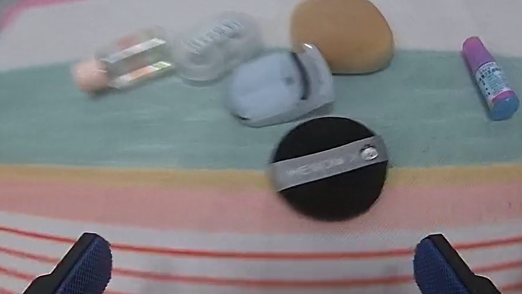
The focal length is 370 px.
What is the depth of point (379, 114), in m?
0.194
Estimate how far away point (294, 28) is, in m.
0.222
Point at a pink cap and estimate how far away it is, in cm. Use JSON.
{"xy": [91, 75], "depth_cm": 20.2}
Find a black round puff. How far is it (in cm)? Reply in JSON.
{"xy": [330, 167], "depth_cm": 16.5}
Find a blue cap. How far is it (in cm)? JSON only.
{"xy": [503, 108], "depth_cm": 18.0}
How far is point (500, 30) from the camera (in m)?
0.229
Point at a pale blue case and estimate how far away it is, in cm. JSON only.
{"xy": [279, 87], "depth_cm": 19.0}
